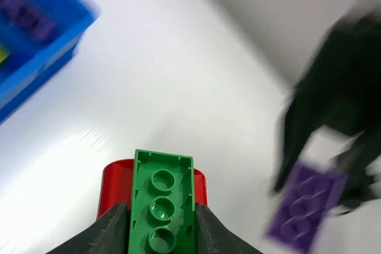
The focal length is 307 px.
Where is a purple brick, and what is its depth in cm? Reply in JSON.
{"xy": [307, 207], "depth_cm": 20.4}
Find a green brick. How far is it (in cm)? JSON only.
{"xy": [161, 217], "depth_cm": 14.5}
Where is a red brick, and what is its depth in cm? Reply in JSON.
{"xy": [112, 190], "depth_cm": 16.3}
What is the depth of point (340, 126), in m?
0.252
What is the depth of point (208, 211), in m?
0.133
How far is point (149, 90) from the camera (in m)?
0.473
